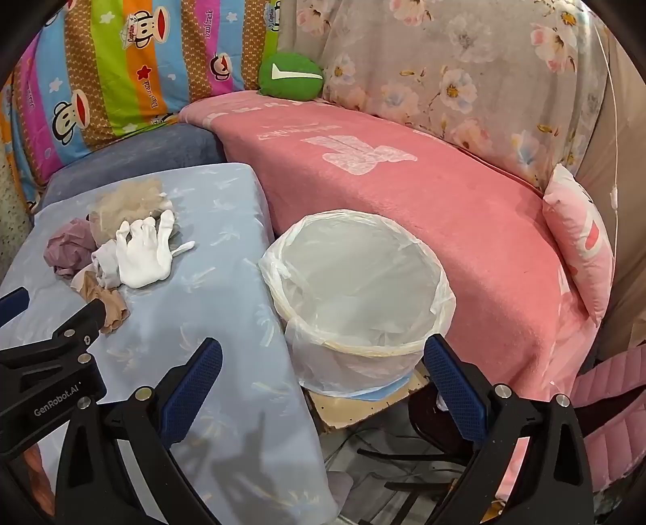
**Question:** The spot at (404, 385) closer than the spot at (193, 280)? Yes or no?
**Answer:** No

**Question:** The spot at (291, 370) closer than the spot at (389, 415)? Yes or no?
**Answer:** Yes

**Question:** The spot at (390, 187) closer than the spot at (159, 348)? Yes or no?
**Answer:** No

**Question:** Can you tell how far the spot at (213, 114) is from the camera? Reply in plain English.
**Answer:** The estimated depth of the spot at (213, 114) from the camera is 0.745 meters.

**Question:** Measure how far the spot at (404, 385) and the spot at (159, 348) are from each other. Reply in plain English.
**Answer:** A straight line from the spot at (404, 385) to the spot at (159, 348) would be 0.447 meters long.

